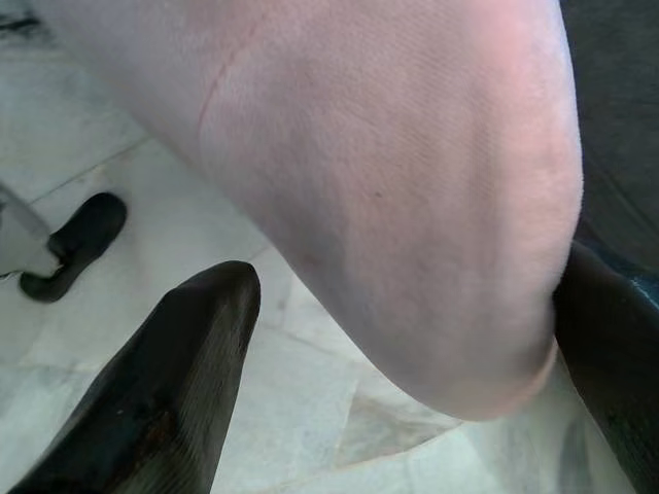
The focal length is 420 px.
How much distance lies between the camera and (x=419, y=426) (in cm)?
68.6

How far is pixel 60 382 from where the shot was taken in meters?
0.572

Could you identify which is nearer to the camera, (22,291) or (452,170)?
(452,170)

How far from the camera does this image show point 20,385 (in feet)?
1.861

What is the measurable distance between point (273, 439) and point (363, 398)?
15.6 centimetres

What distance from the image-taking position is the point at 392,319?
0.084 metres

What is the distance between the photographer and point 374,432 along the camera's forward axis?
0.677 meters

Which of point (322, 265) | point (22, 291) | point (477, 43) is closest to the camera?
point (477, 43)

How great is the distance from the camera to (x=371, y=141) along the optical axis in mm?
71

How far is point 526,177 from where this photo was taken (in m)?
0.070

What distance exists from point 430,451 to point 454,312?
72.5 cm

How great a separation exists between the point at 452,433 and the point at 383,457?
128mm

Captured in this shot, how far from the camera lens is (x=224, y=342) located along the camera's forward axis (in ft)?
0.253

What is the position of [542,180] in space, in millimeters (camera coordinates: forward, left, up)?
(70, -37, 10)

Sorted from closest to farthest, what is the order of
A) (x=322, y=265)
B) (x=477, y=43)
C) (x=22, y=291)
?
(x=477, y=43), (x=322, y=265), (x=22, y=291)

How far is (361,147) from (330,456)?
2.273 feet

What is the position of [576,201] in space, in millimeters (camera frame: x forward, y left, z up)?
(77, -47, 7)

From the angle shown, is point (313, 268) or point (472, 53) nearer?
point (472, 53)

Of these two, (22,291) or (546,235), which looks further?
(22,291)

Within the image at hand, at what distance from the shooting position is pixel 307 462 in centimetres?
64.8

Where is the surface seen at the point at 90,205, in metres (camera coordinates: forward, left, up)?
(0.597, 0.338, 0.047)

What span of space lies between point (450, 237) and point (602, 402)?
0.041 metres
